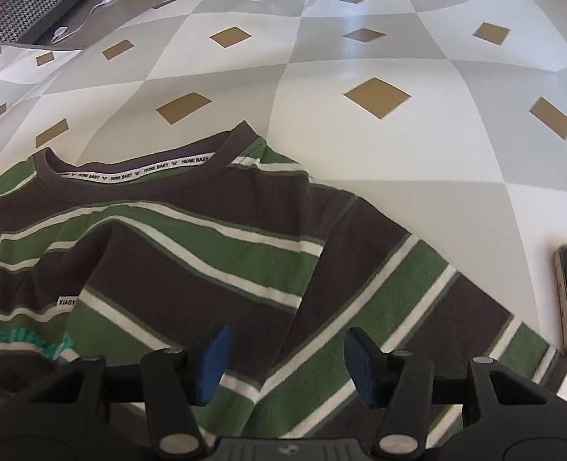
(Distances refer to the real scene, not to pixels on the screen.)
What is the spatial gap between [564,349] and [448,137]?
174 mm

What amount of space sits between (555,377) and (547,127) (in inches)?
8.82

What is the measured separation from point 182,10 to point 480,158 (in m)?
0.510

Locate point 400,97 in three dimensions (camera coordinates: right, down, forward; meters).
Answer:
(0.098, -0.113, 0.291)

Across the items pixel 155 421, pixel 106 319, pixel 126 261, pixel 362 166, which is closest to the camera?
pixel 155 421

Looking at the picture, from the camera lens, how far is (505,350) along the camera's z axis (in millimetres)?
167

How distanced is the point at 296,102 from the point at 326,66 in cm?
7.6

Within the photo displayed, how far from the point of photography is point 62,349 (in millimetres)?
165

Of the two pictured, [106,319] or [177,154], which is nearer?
[106,319]

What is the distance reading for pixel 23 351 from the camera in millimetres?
176

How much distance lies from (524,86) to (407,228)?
9.11 inches

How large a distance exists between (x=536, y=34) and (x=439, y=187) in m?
0.319

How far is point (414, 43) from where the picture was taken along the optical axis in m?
0.386

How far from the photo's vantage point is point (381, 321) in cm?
18.8

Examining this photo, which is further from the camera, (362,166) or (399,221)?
(362,166)

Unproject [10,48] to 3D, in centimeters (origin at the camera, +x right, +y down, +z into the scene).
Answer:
(-65.4, -44.5, 63.8)

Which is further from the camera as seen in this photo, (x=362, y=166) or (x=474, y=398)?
(x=362, y=166)

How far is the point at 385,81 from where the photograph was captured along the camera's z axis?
1.005 feet

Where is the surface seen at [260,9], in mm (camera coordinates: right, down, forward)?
(-36, -347, 512)

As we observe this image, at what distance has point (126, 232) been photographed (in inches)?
8.26

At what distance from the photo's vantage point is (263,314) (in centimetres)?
19.6

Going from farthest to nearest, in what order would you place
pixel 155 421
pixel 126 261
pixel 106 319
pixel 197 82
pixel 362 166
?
pixel 197 82, pixel 362 166, pixel 126 261, pixel 106 319, pixel 155 421

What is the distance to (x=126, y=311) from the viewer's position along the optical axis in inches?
7.37
